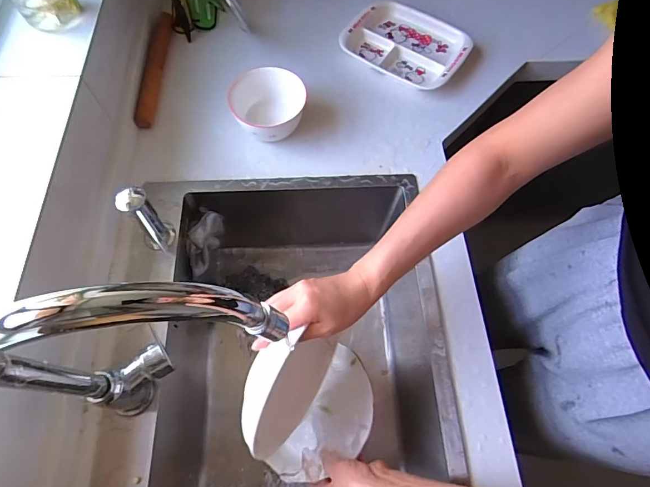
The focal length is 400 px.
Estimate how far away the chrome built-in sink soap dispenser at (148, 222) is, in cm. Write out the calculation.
Edges: (119, 191), (173, 251)
True size ≈ 11.2 cm
Apparent size = √((173 - 119)² + (251 - 191)²) = 81 px
Depth = focal length × true size / apparent size = 400 × 11.2 / 81 = 55.3 cm
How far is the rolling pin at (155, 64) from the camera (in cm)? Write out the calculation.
Edges: (166, 12), (141, 129)
True size ≈ 22.4 cm
Apparent size = √((166 - 141)² + (129 - 12)²) = 120 px
Depth = focal length × true size / apparent size = 400 × 22.4 / 120 = 74.7 cm
